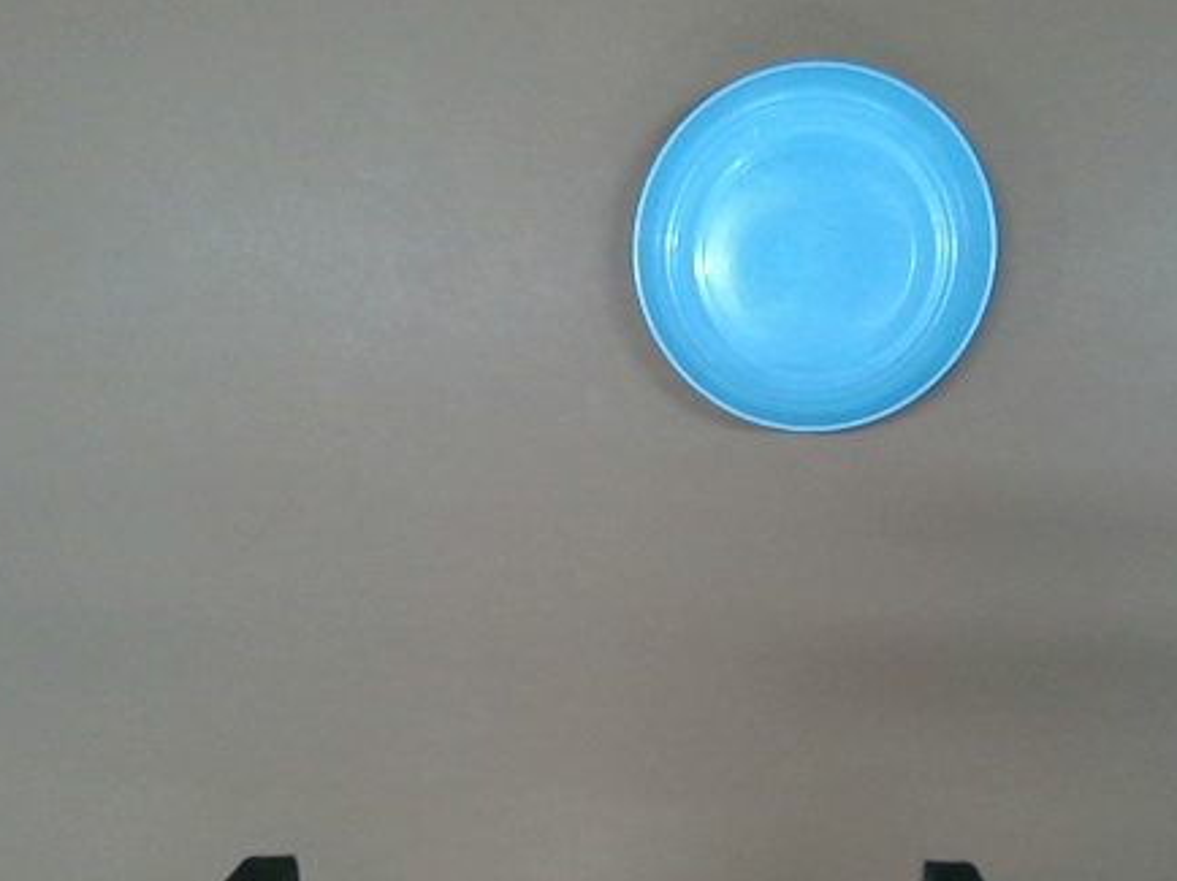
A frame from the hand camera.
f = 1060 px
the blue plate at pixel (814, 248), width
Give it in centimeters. about 19.9 centimeters
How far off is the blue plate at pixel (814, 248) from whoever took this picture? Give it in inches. about 23.6 inches
